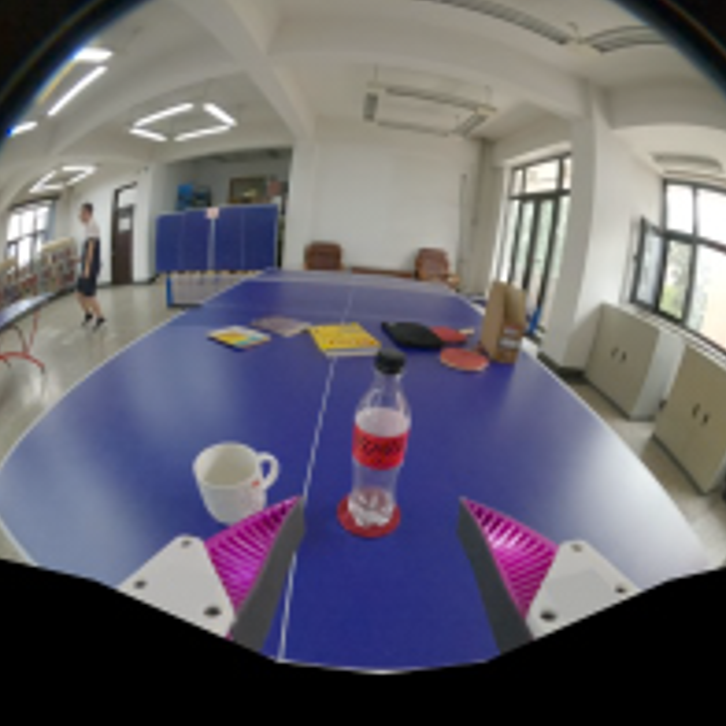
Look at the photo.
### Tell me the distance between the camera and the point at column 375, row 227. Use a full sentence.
From the viewpoint of this photo, the point at column 375, row 227 is 6.14 metres away.

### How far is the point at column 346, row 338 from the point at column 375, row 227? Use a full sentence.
The vector from the point at column 346, row 338 to the point at column 375, row 227 has a length of 5.72 metres.

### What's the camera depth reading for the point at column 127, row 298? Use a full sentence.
Along the camera's viewing axis, the point at column 127, row 298 is 5.21 metres out.

